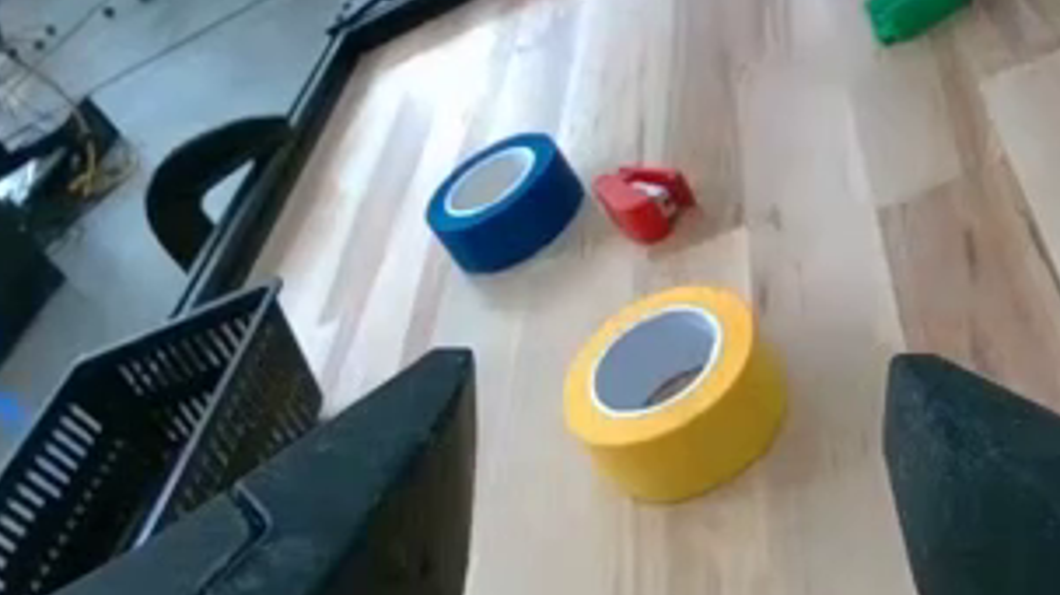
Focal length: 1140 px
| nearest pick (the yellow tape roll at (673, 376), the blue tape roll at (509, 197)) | the yellow tape roll |
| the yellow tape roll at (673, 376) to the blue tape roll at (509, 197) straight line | 14.9 centimeters |
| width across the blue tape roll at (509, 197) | 5.9 centimeters |
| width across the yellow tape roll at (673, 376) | 5.4 centimeters |
